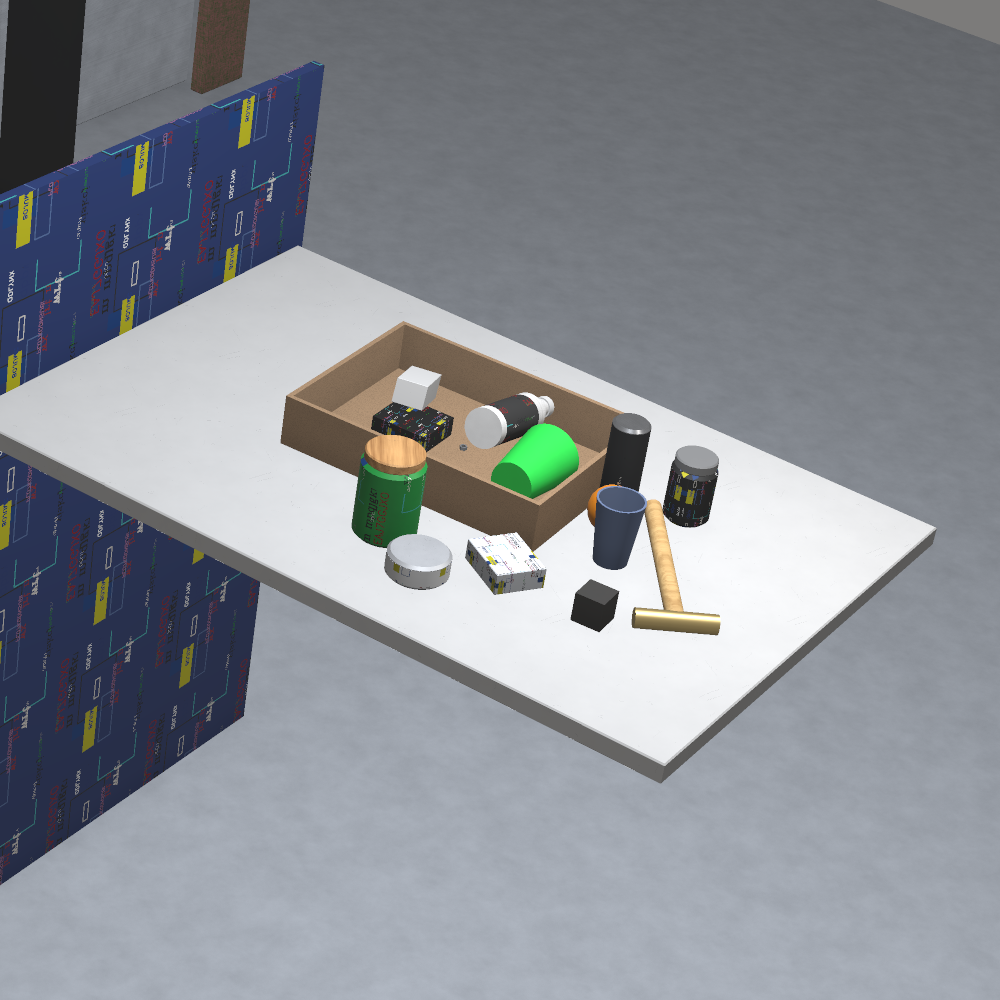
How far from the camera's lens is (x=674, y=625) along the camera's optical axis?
368.5 cm

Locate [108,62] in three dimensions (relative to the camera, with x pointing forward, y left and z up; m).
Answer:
(6.851, 0.926, 1.035)

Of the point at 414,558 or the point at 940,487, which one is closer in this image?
the point at 414,558

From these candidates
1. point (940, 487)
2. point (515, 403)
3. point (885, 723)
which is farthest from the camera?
point (940, 487)

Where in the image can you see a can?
(418,562)

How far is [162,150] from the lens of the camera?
4052 mm

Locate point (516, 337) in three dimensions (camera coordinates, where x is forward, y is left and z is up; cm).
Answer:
(626.6, -3.6, 35.2)

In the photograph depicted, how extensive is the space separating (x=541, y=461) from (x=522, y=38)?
4025 millimetres

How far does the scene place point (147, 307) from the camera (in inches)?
164.58

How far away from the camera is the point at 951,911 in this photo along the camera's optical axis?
4.774 m

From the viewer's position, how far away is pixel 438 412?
13.212 ft

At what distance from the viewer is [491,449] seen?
4020 mm

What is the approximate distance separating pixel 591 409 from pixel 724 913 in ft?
3.452

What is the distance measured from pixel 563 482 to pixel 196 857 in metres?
1.129

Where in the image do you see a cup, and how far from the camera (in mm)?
(616, 525), 3760 mm

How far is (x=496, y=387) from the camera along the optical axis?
410.3cm

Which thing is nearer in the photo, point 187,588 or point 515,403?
point 515,403

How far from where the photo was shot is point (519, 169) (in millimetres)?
7005

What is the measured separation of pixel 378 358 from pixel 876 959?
4.352 ft
